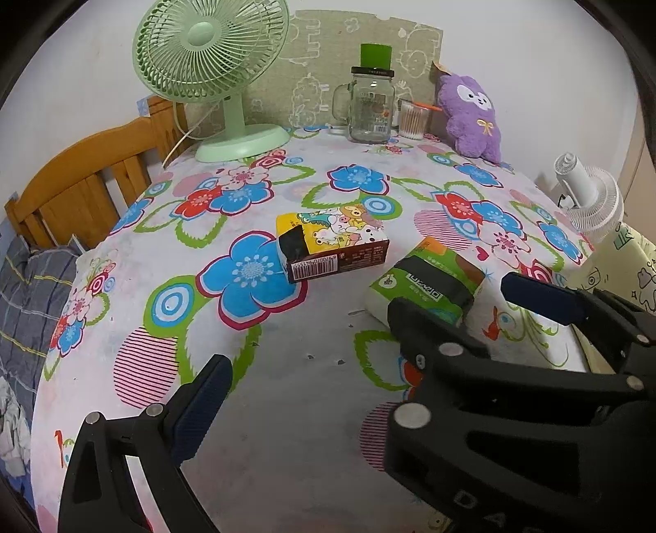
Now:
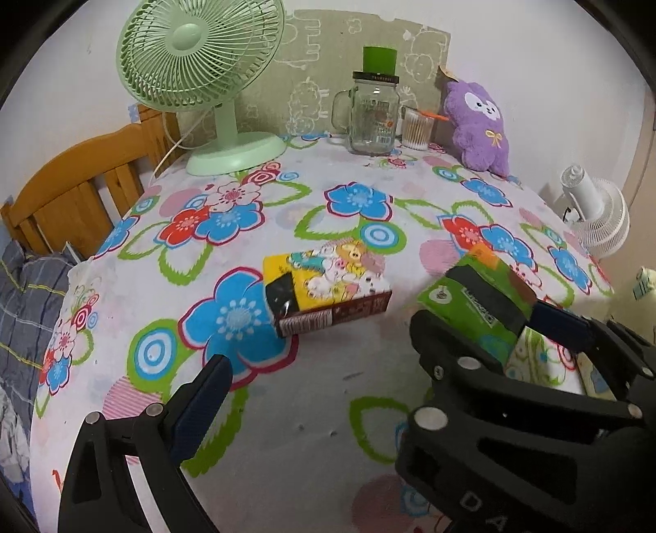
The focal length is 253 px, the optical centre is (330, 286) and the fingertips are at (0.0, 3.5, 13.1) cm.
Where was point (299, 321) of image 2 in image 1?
[309, 264]
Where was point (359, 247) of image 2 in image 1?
[359, 208]
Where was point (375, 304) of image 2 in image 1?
[375, 251]
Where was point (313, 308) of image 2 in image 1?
[321, 253]
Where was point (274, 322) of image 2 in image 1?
[286, 265]
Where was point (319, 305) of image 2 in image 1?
[326, 250]
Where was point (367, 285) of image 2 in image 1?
[367, 234]
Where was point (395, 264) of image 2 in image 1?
[392, 227]
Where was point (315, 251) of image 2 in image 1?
[321, 211]
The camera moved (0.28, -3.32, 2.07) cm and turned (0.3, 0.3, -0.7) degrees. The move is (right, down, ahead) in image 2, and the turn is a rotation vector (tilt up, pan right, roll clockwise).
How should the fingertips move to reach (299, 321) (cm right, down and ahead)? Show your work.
Same point in image 1: (309, 264)
Lens distortion: small
With the camera's turn undone = (309, 264) rotated by (-0.3, -0.3, 0.7) degrees = (308, 265)
Shift in y = 265 - 321 = -56 px
Pixels from centre = 265 - 286 = -21 px
Depth = (focal length * move down - pixels from centre * move ahead) / shift = (253 * (-3.32) - (-21) * 2.07) / (-56) = (-839.96 - (-43.47)) / (-56) = -796.49 / (-56) = 14.2 cm
Right of the camera = (x - centre x) * depth / focal length = (299 - 330) * 14.2 / 253 = -1.7 cm
Down from the camera = (y - centre y) * depth / focal length = (321 - 286) * 14.2 / 253 = 2.0 cm
Offset = (right, down, depth) - fingertips = (-1.7, 2.0, 14.2) - (0.0, 3.5, 13.1) = (-1.7, -1.5, 1.1) cm
Would the fingertips close on that exact spot? no
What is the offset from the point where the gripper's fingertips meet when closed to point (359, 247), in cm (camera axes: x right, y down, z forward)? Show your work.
Same point in image 1: (359, 208)
Lens distortion: too large to triangulate
Depth ≈ 16.9 cm
Right of the camera = (x - centre x) * depth / focal length = (359 - 330) * 16.9 / 253 = 1.9 cm
Down from the camera = (y - centre y) * depth / focal length = (247 - 286) * 16.9 / 253 = -2.6 cm
Offset = (right, down, depth) - fingertips = (1.9, -2.6, 16.9) - (0.0, 3.5, 13.1) = (1.9, -6.1, 3.8) cm
Would the fingertips close on that exact spot? no
